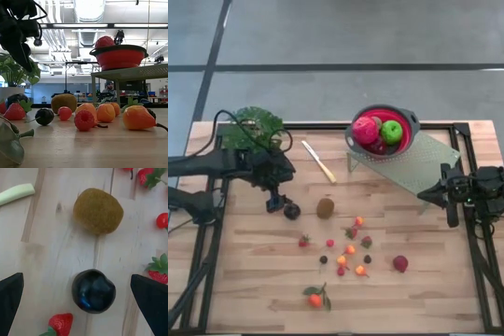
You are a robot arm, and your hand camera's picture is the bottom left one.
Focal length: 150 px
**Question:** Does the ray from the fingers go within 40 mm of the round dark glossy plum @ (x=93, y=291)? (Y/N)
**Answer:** N

